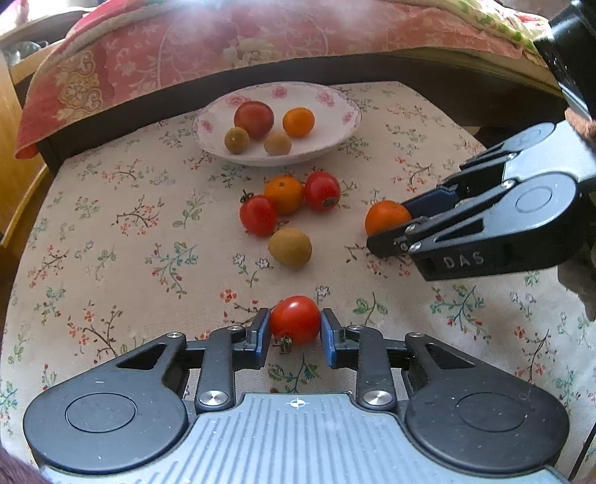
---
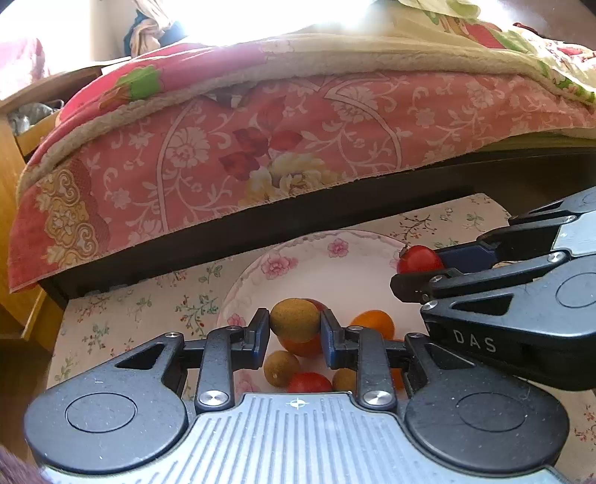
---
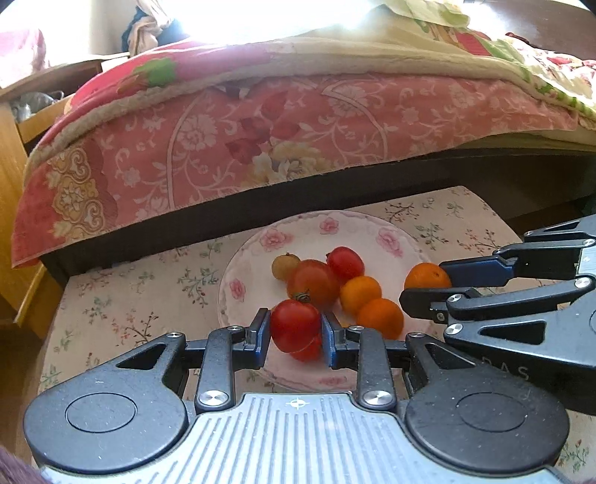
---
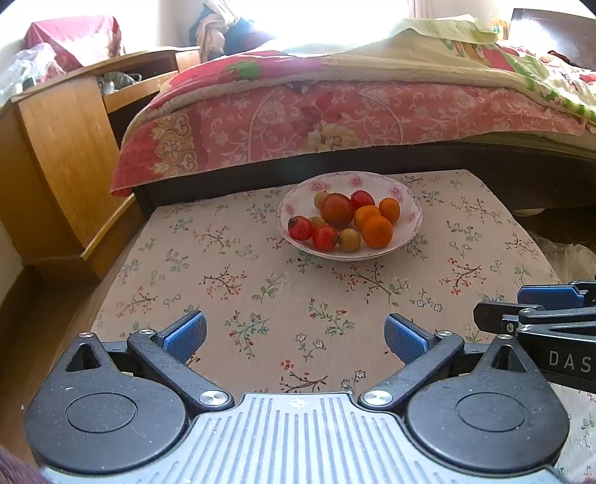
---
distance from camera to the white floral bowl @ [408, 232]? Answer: 29.6 centimeters.
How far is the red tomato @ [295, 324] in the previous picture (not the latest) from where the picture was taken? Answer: 13.8 centimeters.
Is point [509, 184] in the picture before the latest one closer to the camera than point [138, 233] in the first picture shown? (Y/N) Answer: N.
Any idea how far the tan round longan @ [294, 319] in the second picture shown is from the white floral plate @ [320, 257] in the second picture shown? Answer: 11.9 centimeters.
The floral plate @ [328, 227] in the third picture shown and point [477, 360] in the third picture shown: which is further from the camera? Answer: The floral plate @ [328, 227] in the third picture shown.
